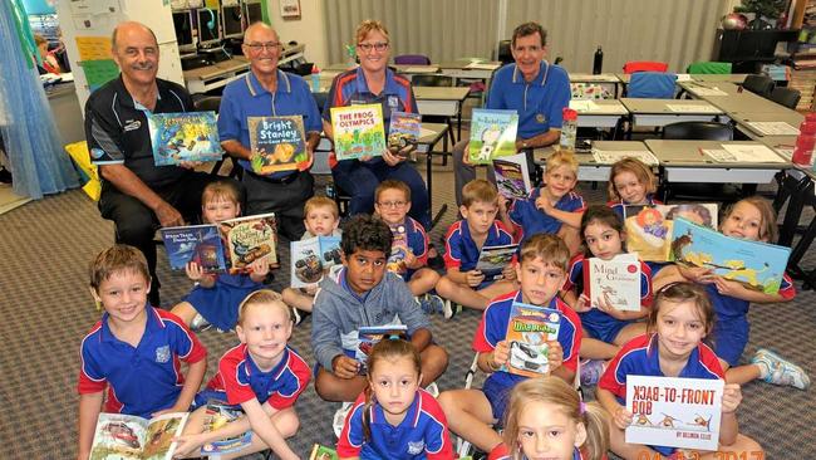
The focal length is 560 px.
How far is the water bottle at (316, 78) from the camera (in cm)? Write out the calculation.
Edge pixels: (316, 65), (315, 93)
True size ≈ 28.8 cm
Apparent size = √((316 - 315)² + (93 - 65)²) = 28 px
Distance from the camera = focal length × true size / apparent size = 560 × 28.8 / 28 = 576.0 cm
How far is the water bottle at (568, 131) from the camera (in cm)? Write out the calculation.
Edge pixels: (570, 108), (567, 149)
True size ≈ 29.5 cm
Apparent size = √((570 - 567)² + (149 - 108)²) = 41 px
Distance from the camera = focal length × true size / apparent size = 560 × 29.5 / 41 = 402.9 cm
